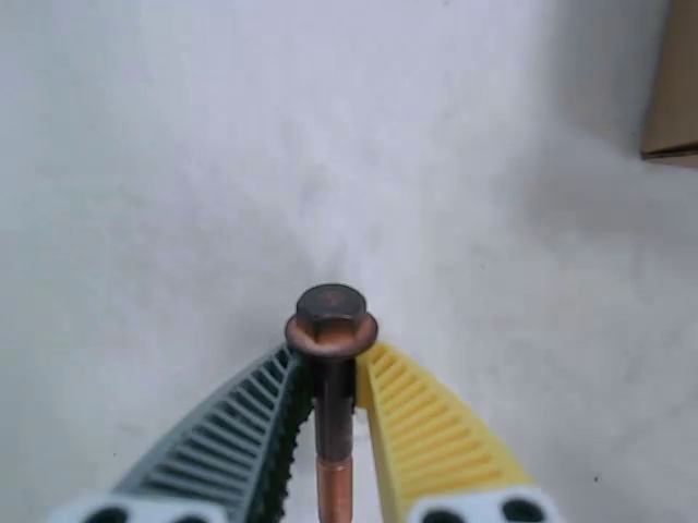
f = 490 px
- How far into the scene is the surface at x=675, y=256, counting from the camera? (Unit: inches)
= 5.9
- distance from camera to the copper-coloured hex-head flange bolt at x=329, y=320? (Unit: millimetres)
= 114
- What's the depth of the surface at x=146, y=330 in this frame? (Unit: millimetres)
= 160
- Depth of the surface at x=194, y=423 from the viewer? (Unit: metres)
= 0.094
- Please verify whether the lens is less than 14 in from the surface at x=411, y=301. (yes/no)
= Yes.
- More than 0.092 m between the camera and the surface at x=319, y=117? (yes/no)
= Yes.
